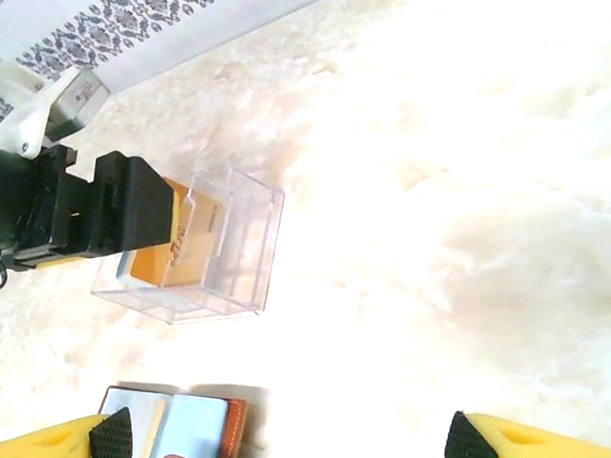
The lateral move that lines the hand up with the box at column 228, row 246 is 4.5 centimetres left.
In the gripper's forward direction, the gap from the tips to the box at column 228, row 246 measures 28.9 centimetres.
